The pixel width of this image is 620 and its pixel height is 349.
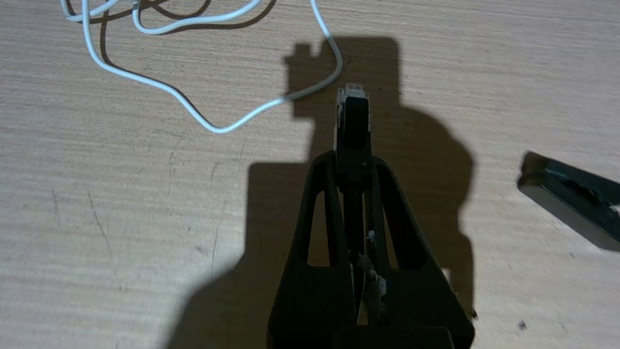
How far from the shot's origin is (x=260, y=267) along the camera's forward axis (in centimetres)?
17.1

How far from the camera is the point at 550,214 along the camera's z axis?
16.9cm

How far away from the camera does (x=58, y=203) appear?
18.7 centimetres

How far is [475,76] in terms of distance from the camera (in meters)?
0.18

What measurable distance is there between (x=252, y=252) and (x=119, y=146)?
92 millimetres

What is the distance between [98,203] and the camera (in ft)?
0.60

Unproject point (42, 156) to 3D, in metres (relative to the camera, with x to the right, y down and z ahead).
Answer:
(-0.146, -0.010, 0.190)

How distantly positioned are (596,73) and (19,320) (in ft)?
1.09

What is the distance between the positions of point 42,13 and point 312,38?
156 mm

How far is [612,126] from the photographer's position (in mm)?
175

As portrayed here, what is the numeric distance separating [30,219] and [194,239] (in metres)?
0.09

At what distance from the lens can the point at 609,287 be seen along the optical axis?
0.16 meters

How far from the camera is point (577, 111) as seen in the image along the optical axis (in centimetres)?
17.8

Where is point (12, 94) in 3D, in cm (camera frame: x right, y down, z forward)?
(-16.6, -4.5, 19.5)

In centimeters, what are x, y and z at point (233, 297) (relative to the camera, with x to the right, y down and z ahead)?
(-3.8, 6.1, 17.0)

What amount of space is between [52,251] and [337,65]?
182mm

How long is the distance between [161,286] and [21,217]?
88 mm

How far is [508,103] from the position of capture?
18.0 cm
